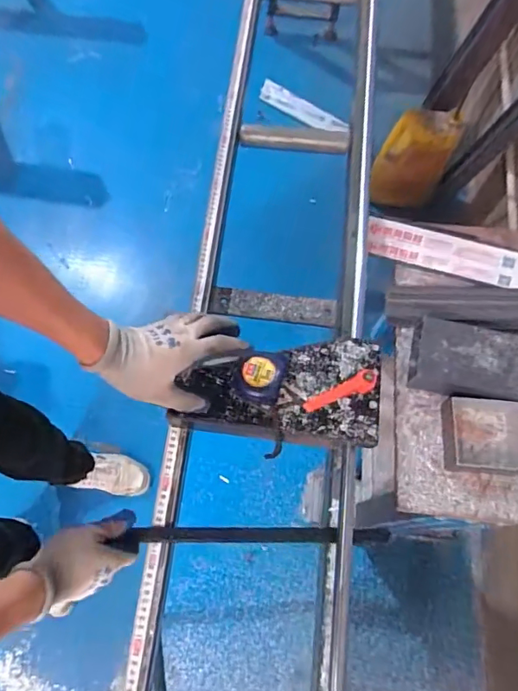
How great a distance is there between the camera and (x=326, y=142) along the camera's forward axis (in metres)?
0.91

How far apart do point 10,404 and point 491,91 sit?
5.302ft

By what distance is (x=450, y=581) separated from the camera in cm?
124.1

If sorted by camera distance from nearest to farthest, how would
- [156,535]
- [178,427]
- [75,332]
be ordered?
[75,332] < [156,535] < [178,427]

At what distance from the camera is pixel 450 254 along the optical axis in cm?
86.4

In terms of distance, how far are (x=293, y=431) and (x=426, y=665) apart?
909mm

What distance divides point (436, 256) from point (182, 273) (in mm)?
1125

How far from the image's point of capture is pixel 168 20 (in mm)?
2221

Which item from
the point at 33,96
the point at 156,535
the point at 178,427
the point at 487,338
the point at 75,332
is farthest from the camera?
the point at 33,96

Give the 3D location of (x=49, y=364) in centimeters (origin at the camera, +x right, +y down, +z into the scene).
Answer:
(-62.8, 6.2, 142.6)

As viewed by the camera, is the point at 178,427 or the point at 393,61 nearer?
the point at 178,427

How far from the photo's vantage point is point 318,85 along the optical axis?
179.8 cm

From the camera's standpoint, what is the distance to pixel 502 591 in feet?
3.95

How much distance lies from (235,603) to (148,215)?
4.389ft

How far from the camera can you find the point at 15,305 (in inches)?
17.84

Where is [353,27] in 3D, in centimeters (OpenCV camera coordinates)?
(33.6, -116.5, 193.8)

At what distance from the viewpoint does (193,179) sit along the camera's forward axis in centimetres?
175.0

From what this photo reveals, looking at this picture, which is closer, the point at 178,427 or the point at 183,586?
the point at 178,427

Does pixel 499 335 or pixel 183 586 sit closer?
pixel 499 335

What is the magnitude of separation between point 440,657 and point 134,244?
1.59m

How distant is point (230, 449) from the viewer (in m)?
1.37

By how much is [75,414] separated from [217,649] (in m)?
0.74

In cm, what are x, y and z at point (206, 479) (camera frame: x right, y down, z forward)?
(-15.0, 37.6, 133.6)
